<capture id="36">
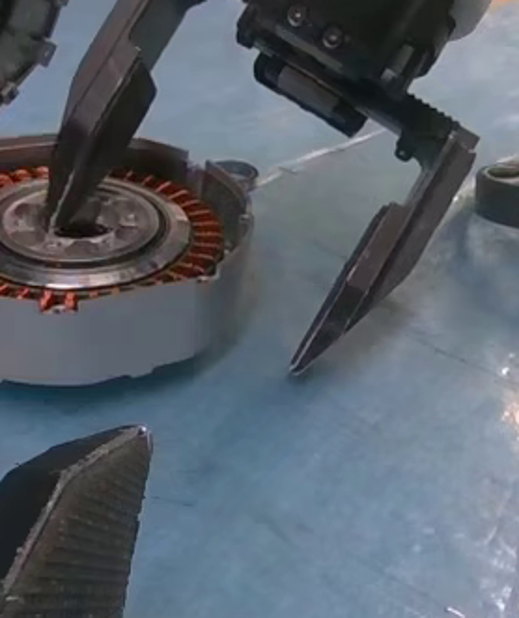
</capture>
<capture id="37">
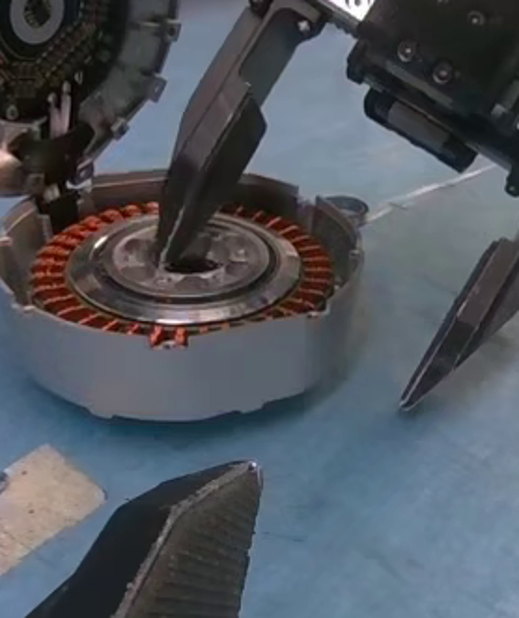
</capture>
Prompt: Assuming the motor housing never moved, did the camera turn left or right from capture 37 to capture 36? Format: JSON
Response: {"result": "right"}

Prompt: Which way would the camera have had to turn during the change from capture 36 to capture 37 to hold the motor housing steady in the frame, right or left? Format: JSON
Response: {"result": "right"}

